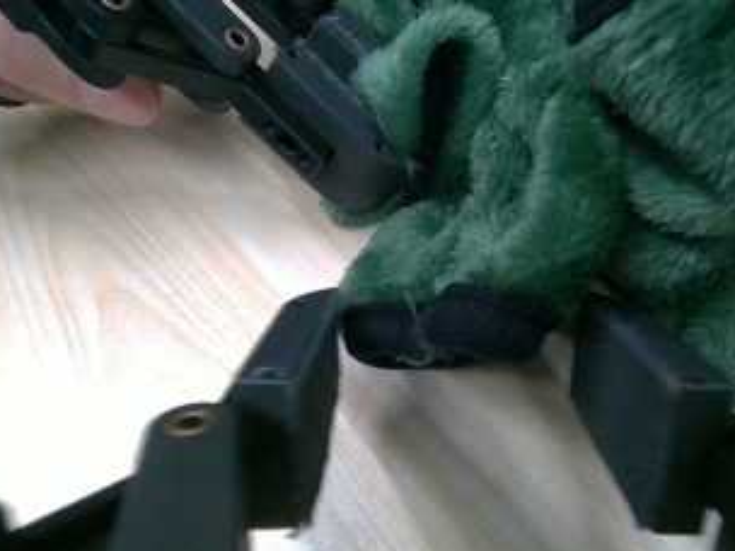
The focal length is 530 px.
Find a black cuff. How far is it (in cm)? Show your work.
Location: (443, 329)
Endpoints: (344, 332), (557, 318)
Span in pixels = √((557 - 344)² + (332 - 318)²) = 213 px
Actual span ≈ 3.7 cm
Depth = focal length · actual span / span in pixels = 530 · 3.7 / 213 = 9.2 cm
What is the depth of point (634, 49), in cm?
8.8
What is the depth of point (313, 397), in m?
0.074
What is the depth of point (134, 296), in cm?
14.9
